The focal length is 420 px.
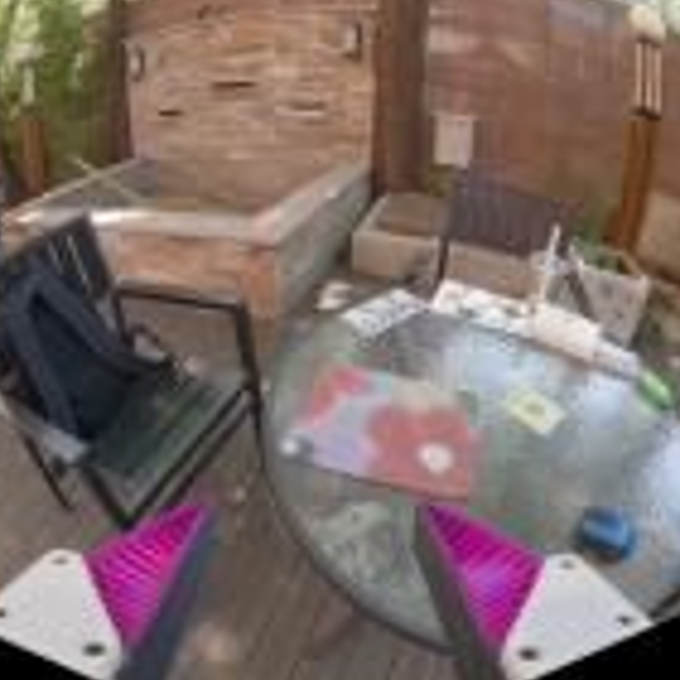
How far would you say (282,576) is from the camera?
105.6cm

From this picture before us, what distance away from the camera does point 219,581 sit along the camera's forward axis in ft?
3.361

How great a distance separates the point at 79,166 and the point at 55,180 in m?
0.371

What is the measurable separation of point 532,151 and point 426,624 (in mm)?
3605

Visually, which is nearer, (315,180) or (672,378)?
(672,378)

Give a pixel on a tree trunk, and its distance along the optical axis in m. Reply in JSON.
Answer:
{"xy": [402, 31], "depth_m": 2.514}

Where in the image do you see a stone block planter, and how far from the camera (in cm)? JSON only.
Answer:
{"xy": [224, 224], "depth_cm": 202.9}

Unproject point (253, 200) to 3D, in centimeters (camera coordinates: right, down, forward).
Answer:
(-79.2, -130.6, 372.1)

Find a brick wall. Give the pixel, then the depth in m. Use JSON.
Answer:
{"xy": [499, 55], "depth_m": 2.642}

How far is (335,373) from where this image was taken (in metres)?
0.675

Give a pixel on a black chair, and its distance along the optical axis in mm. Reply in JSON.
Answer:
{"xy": [171, 446], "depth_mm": 910}

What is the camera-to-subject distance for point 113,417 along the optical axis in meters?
0.971

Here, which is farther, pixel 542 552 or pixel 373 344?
pixel 373 344

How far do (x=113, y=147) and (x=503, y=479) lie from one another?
4479mm

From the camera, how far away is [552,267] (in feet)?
2.713

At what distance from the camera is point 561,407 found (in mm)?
625

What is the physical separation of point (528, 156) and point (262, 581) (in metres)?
3.501

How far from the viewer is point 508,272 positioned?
2.324m

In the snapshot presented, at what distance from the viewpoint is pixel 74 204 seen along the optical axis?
2.954 meters

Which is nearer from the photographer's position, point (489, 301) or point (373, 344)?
point (373, 344)

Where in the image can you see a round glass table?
(354, 537)

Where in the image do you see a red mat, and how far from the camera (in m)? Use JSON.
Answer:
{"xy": [393, 426], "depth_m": 0.583}

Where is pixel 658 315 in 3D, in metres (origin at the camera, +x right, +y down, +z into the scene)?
(2.367, -0.195, 2.441)
